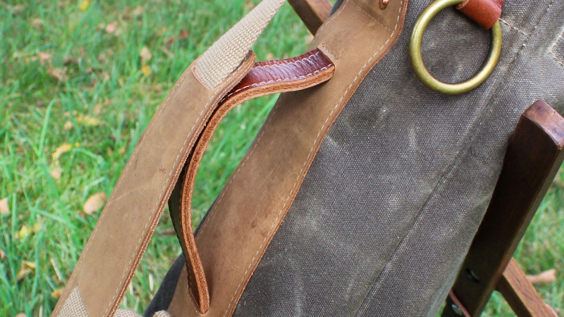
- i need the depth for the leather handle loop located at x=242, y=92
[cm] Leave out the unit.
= 62.3
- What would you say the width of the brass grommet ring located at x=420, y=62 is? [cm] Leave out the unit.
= 6.1
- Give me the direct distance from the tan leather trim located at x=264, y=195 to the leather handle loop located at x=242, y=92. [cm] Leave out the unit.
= 8.3
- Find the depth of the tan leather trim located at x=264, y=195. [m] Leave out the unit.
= 0.678
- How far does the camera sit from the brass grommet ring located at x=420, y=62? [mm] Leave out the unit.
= 637
